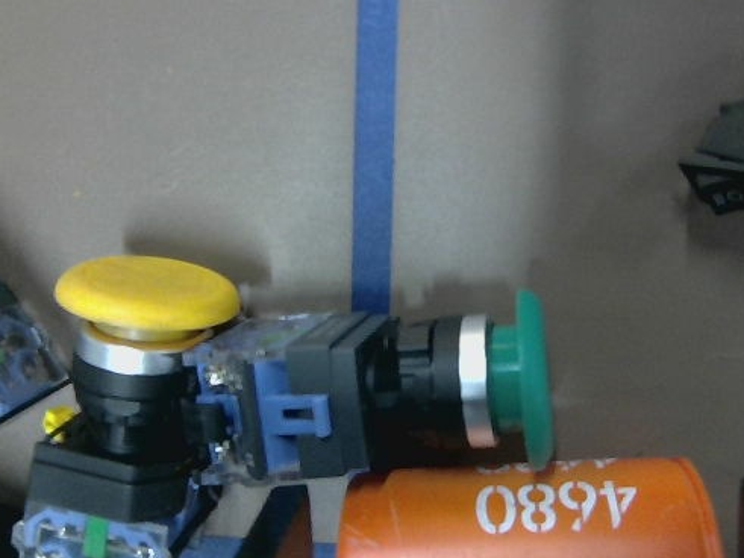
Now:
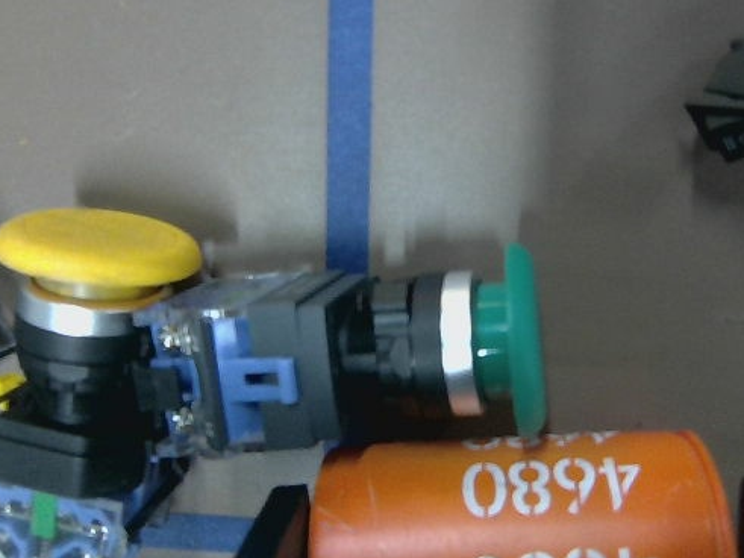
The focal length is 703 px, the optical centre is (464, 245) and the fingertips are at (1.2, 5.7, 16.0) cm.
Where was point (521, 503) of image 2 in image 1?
[529, 521]
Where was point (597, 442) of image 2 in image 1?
[598, 467]
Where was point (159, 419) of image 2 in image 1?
[203, 450]
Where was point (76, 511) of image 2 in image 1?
[125, 534]
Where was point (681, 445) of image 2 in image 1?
[675, 469]
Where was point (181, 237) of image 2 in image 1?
[221, 283]
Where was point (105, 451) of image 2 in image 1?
[153, 478]
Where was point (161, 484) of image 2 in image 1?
[199, 509]
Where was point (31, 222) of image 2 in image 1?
[90, 270]
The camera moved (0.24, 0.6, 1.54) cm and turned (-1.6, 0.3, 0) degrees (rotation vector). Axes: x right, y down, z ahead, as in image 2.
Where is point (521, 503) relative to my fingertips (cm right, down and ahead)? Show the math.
Same point in image 1: (529, 521)
Lens distortion: small
Corrected for the turn = (529, 521) rotated by (1.6, -0.3, 0) degrees = (525, 498)
Shift in y = 498 - 503 = -5 px, too small to triangulate
Estimated depth ≈ 13.3 cm
Right of the camera = (x - centre x) · depth / focal length = (521 - 464) · 13.3 / 703 = 1.1 cm
Down from the camera = (y - centre y) · depth / focal length = (503 - 245) · 13.3 / 703 = 4.9 cm
From the fingertips = (right, down, depth) - fingertips = (1.1, 4.9, 13.3) - (1.2, 5.7, 16.0) = (-0.1, -0.8, -2.7) cm
Would the fingertips close on that exact spot? maybe
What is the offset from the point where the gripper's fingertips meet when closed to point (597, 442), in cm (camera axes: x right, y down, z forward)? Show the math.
Same point in image 1: (598, 467)
Lens distortion: small
Corrected for the turn = (598, 467) rotated by (1.6, -0.3, 0) degrees = (593, 445)
Shift in x = 593 - 597 = -4 px, too small to triangulate
Estimated depth ≈ 14.5 cm
Right of the camera = (x - centre x) · depth / focal length = (597 - 464) · 14.5 / 703 = 2.7 cm
Down from the camera = (y - centre y) · depth / focal length = (442 - 245) · 14.5 / 703 = 4.1 cm
From the fingertips = (right, down, depth) - fingertips = (2.7, 4.1, 14.5) - (1.2, 5.7, 16.0) = (1.5, -1.6, -1.5) cm
Would the fingertips close on that exact spot? no
